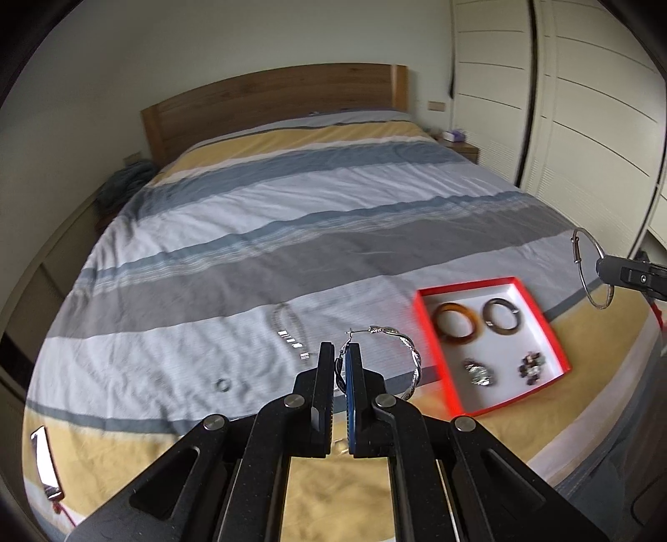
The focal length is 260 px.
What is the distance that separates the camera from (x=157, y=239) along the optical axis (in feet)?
2.022

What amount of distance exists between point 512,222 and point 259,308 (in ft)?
2.170

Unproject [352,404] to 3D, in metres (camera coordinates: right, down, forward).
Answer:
(0.005, 0.040, 0.079)

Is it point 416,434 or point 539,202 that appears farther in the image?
point 539,202

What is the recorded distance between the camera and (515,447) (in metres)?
0.218

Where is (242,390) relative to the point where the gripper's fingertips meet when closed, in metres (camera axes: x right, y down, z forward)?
(-0.130, 0.109, 0.180)

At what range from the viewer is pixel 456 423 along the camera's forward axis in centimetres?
6.5

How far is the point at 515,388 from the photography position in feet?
0.919

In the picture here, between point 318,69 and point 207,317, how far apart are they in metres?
1.677

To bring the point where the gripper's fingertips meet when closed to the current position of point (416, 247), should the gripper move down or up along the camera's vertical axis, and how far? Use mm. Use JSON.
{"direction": "up", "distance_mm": 110}

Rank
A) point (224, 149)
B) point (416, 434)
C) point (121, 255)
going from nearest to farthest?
point (416, 434) < point (121, 255) < point (224, 149)

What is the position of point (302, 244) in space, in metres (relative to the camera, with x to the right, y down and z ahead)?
(-0.076, -0.083, 0.530)

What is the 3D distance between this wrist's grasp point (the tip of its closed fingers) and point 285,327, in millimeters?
265

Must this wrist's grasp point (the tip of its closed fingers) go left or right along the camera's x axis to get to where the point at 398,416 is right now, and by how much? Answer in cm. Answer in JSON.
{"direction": "right", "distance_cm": 1.9}

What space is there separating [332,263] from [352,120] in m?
1.221

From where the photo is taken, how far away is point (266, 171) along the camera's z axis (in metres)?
0.913

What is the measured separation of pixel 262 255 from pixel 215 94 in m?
1.459

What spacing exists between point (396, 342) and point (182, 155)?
4.889 ft

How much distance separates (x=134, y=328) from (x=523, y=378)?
0.681m

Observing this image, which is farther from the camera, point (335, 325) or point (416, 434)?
point (335, 325)

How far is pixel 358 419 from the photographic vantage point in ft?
0.237

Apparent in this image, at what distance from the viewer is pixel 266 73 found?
1.176 m

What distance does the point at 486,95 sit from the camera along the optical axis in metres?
1.244

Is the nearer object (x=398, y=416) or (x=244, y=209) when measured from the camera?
(x=398, y=416)

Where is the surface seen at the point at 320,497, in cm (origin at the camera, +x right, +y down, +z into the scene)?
(-1.9, 23.2, 20.8)

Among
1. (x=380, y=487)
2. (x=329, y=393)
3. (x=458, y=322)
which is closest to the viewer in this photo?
(x=329, y=393)

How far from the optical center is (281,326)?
383 mm
